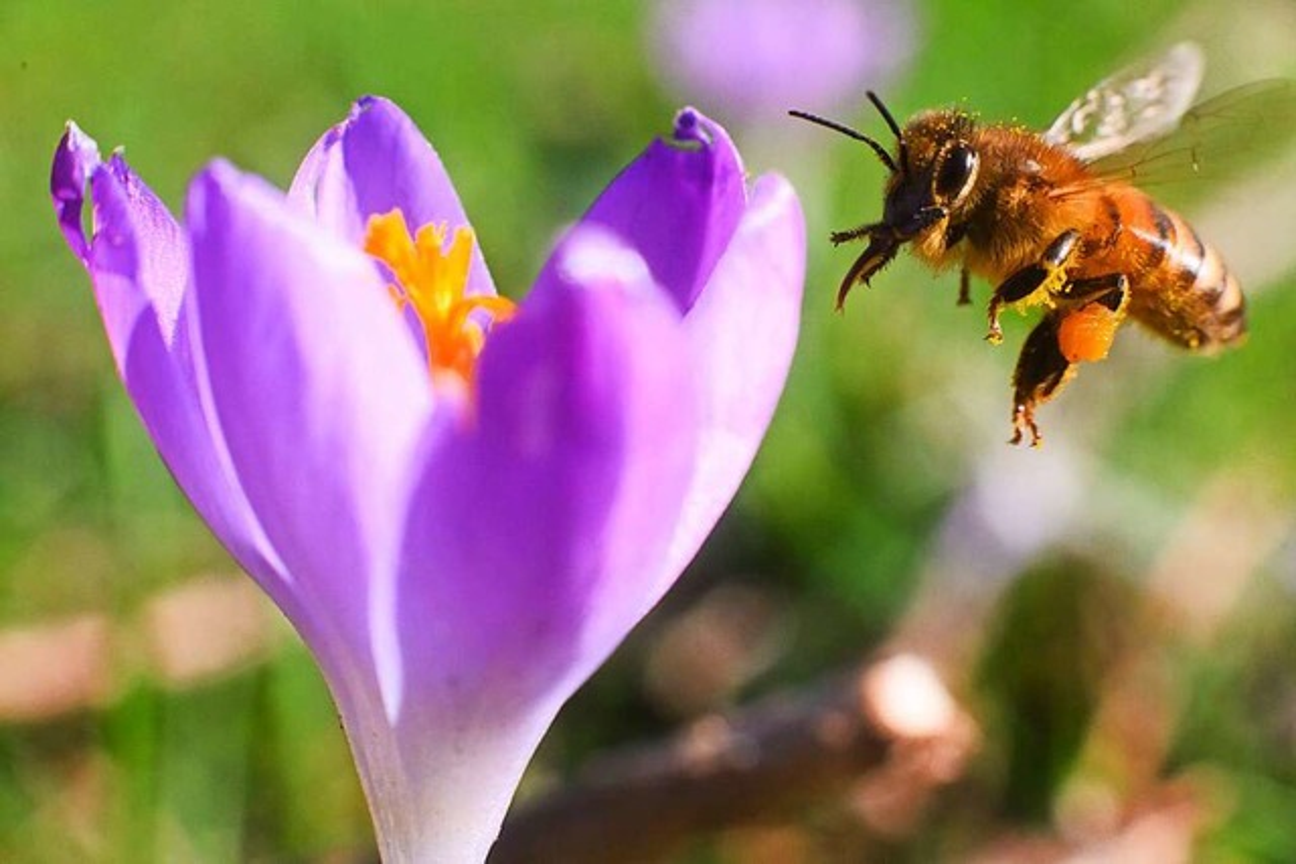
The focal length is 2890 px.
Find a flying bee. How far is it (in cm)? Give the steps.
Pixel: (1070, 217)
Edge pixels: (835, 241), (1292, 112)
Span in pixels = sqrt((1292 - 835)^2 + (241 - 112)^2) = 475 px
True span ≈ 1.6 cm
Distance = focal length * true span / span in pixels = 2890 * 1.6 / 475 = 9.7 cm
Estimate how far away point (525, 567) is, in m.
0.07
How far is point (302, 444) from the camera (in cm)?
7.1
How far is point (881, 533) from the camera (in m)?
0.14
